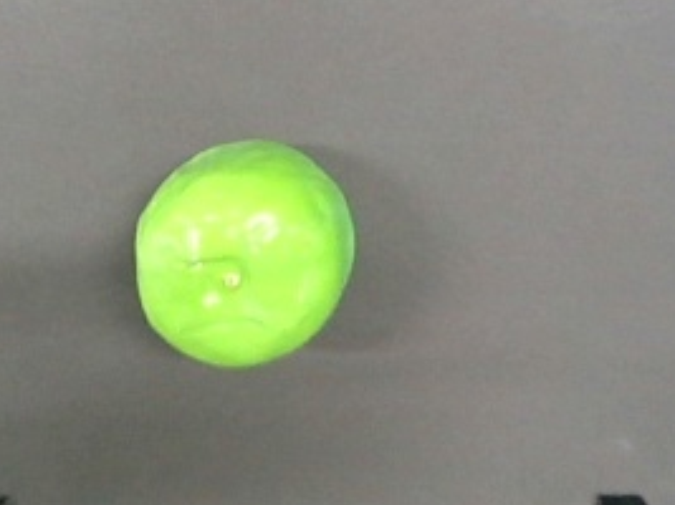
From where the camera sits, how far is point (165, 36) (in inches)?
13.71

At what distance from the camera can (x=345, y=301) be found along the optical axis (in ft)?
1.210

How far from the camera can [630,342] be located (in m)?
0.371

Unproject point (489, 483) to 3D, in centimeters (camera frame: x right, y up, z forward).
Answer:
(5.9, -8.9, 38.4)

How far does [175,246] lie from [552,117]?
14.6 cm

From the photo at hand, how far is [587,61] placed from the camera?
0.348m

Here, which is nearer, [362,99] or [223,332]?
[223,332]

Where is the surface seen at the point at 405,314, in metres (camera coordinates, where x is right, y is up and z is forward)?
(0.026, -0.023, 0.370)

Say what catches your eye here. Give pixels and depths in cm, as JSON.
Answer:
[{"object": "apple", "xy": [249, 253], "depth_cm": 29.5}]

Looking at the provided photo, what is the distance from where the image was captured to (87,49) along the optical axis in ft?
1.147

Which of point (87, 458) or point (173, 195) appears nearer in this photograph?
point (173, 195)

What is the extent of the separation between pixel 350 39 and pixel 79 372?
0.162 m

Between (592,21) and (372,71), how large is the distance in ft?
0.265

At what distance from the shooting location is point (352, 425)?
38.0cm

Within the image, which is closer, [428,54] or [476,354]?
[428,54]

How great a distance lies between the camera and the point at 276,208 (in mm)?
296

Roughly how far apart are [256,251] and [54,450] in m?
0.145

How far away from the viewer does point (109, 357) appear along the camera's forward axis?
0.376 meters
